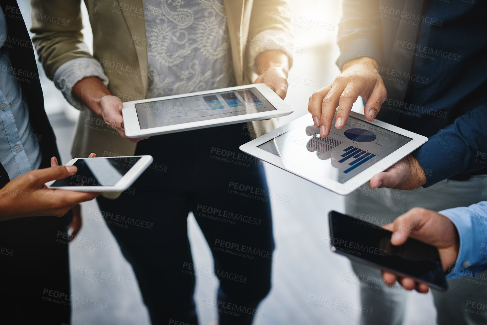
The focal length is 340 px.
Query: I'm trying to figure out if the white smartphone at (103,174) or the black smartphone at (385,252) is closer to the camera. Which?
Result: the black smartphone
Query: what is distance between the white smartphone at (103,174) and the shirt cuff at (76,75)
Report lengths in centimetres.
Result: 21.0 cm
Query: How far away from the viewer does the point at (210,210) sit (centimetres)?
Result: 66.1 cm
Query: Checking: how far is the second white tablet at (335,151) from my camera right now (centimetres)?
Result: 48.8 cm
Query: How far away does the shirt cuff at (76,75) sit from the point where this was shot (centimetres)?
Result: 57.1 cm
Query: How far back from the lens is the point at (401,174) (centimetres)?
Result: 46.7 cm
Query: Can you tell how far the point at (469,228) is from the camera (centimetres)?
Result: 41.8 cm
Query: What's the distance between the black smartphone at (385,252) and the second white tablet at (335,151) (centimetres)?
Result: 15.4 cm
